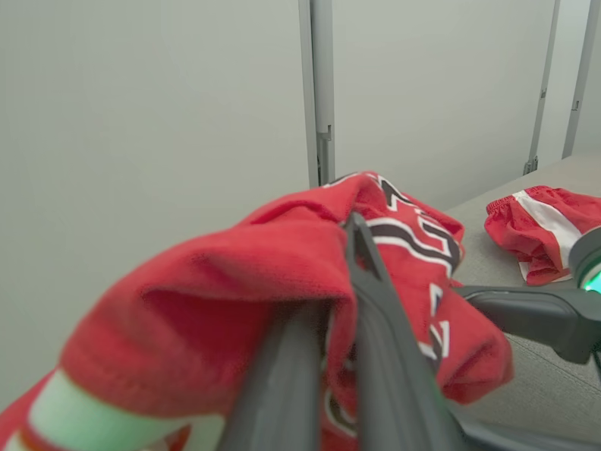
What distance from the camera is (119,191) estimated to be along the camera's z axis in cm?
59.3

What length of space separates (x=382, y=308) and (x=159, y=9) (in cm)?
60.9

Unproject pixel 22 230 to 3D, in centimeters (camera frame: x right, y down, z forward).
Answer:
(-37.3, 0.6, 53.9)

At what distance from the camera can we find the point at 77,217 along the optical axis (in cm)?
57.3

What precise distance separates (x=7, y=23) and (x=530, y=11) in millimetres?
1328

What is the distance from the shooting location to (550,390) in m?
0.373

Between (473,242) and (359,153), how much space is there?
38.4cm

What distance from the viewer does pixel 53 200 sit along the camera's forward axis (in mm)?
548

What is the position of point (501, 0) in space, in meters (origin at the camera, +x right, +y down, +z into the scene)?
(0.579, -0.653, 0.961)

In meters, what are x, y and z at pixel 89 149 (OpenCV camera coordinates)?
(-0.296, -0.108, 0.552)

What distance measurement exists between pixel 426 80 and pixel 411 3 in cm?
19.2

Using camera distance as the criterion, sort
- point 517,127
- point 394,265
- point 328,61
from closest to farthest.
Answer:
point 394,265 → point 328,61 → point 517,127

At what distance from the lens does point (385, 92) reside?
0.840m

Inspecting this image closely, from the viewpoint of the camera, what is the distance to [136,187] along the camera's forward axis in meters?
0.605

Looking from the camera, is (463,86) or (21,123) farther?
(463,86)

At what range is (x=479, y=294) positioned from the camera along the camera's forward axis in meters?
0.146

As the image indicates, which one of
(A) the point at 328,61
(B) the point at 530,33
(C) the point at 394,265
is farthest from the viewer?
(B) the point at 530,33

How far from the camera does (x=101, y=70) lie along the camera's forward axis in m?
0.523

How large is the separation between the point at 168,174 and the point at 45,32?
0.244m

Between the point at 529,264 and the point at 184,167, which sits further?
the point at 184,167

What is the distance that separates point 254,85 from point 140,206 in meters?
0.280

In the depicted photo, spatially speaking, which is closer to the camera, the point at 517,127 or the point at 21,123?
the point at 21,123

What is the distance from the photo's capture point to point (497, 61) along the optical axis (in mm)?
1051
